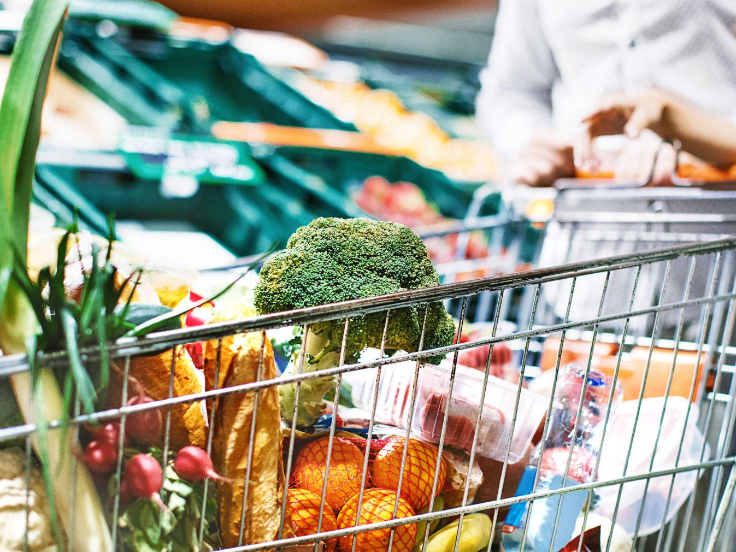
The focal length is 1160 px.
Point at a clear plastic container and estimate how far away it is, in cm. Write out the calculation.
Location: (452, 406)
Edge pixels: (345, 379), (537, 426)
Apparent size = sqrt((537 - 345)^2 + (426 - 379)^2) = 198 px
Physical size ≈ 20.1 cm
Depth = focal length * physical size / apparent size = 1160 * 20.1 / 198 = 117.8 cm
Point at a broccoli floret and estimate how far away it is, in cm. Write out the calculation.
Location: (346, 279)
Edge pixels: (283, 415), (415, 234)
Apparent size = sqrt((415 - 283)^2 + (415 - 234)^2) = 224 px
Physical size ≈ 21.2 cm
Depth = focal length * physical size / apparent size = 1160 * 21.2 / 224 = 109.8 cm
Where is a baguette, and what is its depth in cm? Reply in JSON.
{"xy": [240, 459], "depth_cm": 104.0}
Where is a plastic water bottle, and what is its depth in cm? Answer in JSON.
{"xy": [558, 471], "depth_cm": 125.6}
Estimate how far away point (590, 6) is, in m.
1.762
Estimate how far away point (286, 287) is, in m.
1.081
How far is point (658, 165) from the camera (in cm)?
163.5
